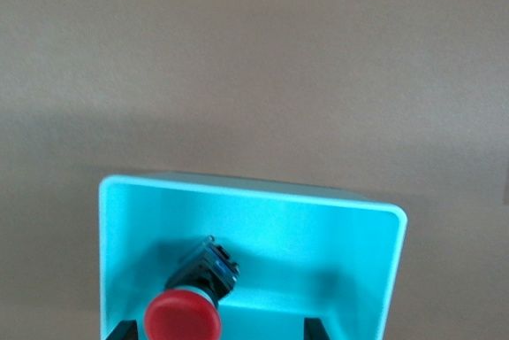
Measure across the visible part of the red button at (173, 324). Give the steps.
Physical span ≈ 3.7 cm
Edge pixels: (144, 324), (221, 324)
Apparent span = 221 - 144 = 77 px
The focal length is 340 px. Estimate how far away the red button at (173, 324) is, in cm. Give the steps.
Distance = focal length × physical span / apparent span = 340 × 3.7 / 77 = 16.3 cm
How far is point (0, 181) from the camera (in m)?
0.235
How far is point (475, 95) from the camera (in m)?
0.205
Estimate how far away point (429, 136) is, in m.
0.212
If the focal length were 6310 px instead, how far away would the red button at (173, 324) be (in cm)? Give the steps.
Distance = focal length × physical span / apparent span = 6310 × 3.7 / 77 = 303.2 cm
